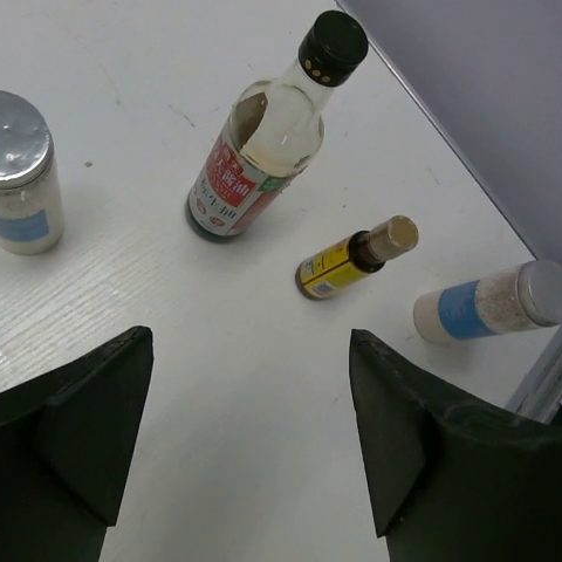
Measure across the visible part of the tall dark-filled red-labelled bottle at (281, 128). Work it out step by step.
True size: about 6.3 cm
Edges: (234, 104), (320, 148)
Apparent size = sqrt((320 - 234)^2 + (148 - 104)^2) = 97 px
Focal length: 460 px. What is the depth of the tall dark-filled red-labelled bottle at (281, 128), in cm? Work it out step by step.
Distance from the camera = focal length * true size / apparent size = 460 * 6.3 / 97 = 29.9 cm
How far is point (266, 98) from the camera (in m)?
0.287
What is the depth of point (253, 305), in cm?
44.9
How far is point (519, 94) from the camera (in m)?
0.549
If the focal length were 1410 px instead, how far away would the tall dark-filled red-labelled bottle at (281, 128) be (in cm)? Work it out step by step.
Distance from the camera = focal length * true size / apparent size = 1410 * 6.3 / 97 = 91.6 cm
